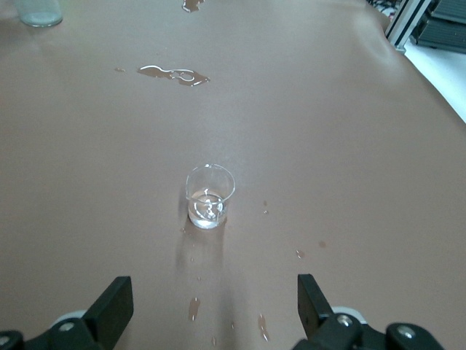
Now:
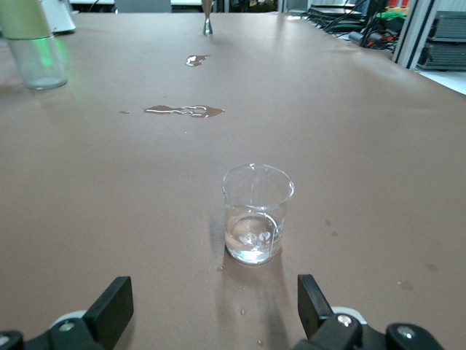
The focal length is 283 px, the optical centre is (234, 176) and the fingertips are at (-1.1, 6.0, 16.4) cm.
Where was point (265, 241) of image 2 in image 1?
[214, 216]
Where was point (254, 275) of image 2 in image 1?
[204, 237]
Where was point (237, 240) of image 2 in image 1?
[195, 213]
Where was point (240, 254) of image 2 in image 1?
[197, 222]
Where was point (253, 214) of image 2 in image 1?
[209, 197]
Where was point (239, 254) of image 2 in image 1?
[196, 222]
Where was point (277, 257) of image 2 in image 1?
[222, 225]
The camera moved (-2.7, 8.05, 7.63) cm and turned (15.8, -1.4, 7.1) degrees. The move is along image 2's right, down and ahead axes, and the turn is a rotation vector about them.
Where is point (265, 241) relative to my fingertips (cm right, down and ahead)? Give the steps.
Same point in image 1: (214, 216)
Lens distortion: small
With the camera's turn undone = (214, 216) rotated by (-15.8, 1.4, -7.1) degrees = (230, 303)
Shift in y = 303 - 241 = 62 px
Pixels from centre = 303 - 176 = 127 px
Depth = (focal length · move down - pixels from centre · move ahead) / shift = (283 · 8.05 - 127 · 7.63) / 62 = (2278.15 - 969.01) / 62 = 1309.14 / 62 = 21.1 cm
Right of the camera = (x - centre x) · depth / focal length = (265 - 234) · 21.1 / 283 = 2.3 cm
Down from the camera = (y - centre y) · depth / focal length = (241 - 176) · 21.1 / 283 = 4.8 cm
Offset = (right, down, depth) - fingertips = (2.3, 4.8, 21.1) - (-1.1, 6.0, 16.4) = (3.4, -1.2, 4.7) cm
Between the fingers? no
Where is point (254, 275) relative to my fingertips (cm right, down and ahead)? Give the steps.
Same point in image 1: (204, 237)
Lens distortion: small
With the camera's turn undone = (204, 237) rotated by (-15.8, 1.4, -7.1) degrees = (222, 329)
Shift in y = 329 - 275 = 54 px
Pixels from centre = 329 - 176 = 153 px
Depth = (focal length · move down - pixels from centre · move ahead) / shift = (283 · 8.05 - 153 · 7.63) / 54 = (2278.15 - 1167.39) / 54 = 1110.76 / 54 = 20.6 cm
Right of the camera = (x - centre x) · depth / focal length = (254 - 234) · 20.6 / 283 = 1.5 cm
Down from the camera = (y - centre y) · depth / focal length = (275 - 176) · 20.6 / 283 = 7.2 cm
Offset = (right, down, depth) - fingertips = (1.5, 7.2, 20.6) - (-1.1, 6.0, 16.4) = (2.6, 1.2, 4.2) cm
Between the fingers? no
